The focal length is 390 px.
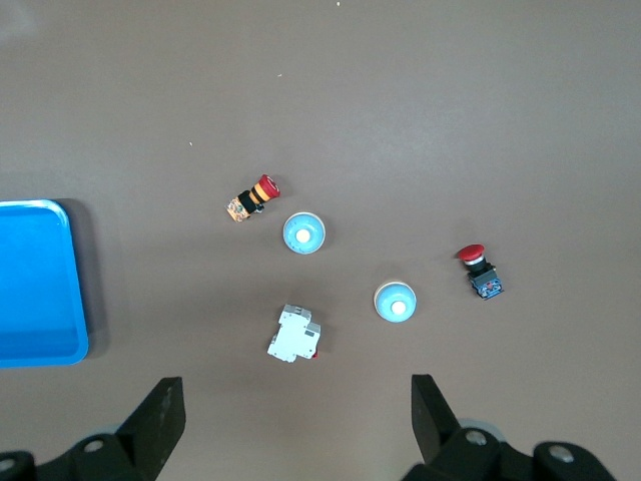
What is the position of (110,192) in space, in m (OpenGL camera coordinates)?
(-0.329, 0.076, -0.598)

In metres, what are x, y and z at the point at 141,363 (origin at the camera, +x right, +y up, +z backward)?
(-0.301, -0.202, -0.640)

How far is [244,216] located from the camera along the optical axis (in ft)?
1.867

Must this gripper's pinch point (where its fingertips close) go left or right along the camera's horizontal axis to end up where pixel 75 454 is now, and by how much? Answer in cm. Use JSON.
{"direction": "left", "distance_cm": 5.4}

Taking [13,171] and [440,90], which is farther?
[13,171]

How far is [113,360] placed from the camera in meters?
0.642

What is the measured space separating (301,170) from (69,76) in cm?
37.4

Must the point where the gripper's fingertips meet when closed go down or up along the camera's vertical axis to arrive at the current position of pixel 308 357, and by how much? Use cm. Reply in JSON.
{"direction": "down", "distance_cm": 11.6}

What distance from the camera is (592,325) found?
602mm

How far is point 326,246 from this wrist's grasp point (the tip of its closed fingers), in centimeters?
44.0

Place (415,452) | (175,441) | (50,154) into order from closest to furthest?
(175,441) → (50,154) → (415,452)

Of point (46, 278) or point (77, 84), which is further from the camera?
point (46, 278)

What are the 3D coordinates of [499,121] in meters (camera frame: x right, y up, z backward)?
(0.257, 0.175, -0.561)

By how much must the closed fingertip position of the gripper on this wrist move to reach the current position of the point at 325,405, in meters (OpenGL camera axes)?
(0.015, -0.211, -0.477)

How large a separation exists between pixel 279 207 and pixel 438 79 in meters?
0.297

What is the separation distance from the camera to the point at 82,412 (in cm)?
65.8

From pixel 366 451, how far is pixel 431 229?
38.8 centimetres

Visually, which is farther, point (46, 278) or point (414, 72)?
point (46, 278)

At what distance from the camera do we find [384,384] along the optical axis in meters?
0.631

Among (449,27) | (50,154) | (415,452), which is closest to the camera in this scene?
(449,27)

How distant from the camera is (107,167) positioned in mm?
592

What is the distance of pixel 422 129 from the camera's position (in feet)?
1.860

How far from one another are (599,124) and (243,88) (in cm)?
52.0

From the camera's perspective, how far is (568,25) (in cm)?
53.7

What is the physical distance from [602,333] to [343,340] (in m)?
0.408

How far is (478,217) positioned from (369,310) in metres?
0.218

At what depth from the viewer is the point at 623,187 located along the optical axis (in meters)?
0.568
